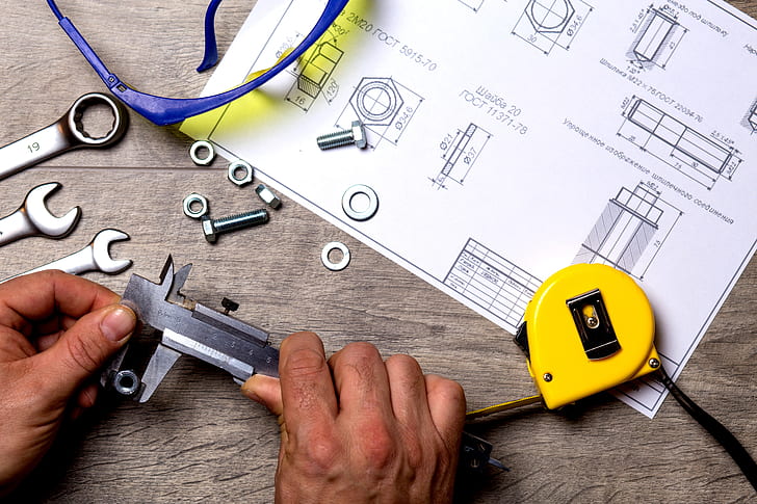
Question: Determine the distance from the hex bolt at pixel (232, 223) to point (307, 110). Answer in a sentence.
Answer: distance from the hex bolt at pixel (232, 223) to point (307, 110) is roughly 70 mm

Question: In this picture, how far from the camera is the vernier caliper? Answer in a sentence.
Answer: In this image, the depth of the vernier caliper is roughly 468 mm.

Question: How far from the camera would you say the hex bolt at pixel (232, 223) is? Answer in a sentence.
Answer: The depth of the hex bolt at pixel (232, 223) is 518 mm.

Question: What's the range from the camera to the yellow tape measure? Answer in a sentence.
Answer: Measured from the camera, the yellow tape measure is 501 mm away.

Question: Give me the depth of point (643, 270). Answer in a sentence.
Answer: Judging by eye, point (643, 270) is 525 mm from the camera.

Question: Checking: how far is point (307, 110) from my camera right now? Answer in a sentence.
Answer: The depth at point (307, 110) is 531 mm.

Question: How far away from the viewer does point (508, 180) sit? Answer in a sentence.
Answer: Point (508, 180) sits 527 mm from the camera.

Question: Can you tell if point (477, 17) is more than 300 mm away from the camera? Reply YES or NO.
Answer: YES

